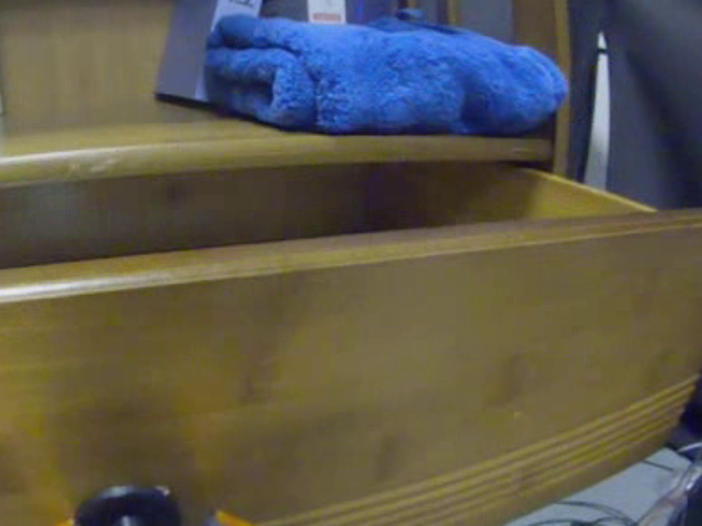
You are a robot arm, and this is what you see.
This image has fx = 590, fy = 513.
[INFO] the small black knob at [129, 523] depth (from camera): 11.8 centimetres
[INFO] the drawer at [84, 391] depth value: 11.4 centimetres
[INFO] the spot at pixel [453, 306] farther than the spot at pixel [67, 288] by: 4.7 centimetres
